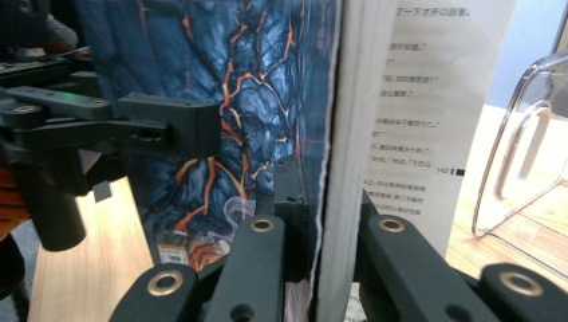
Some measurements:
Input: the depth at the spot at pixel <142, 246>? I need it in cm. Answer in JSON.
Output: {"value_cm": 30.0}
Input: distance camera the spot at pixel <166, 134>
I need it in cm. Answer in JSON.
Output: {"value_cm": 10.8}
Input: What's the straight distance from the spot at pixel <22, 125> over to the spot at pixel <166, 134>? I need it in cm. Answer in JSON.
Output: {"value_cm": 4.9}
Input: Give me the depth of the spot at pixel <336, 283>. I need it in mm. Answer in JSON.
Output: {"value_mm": 63}
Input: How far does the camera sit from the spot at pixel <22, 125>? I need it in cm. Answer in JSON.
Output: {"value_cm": 10.1}
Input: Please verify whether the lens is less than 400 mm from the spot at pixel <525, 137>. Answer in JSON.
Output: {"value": true}
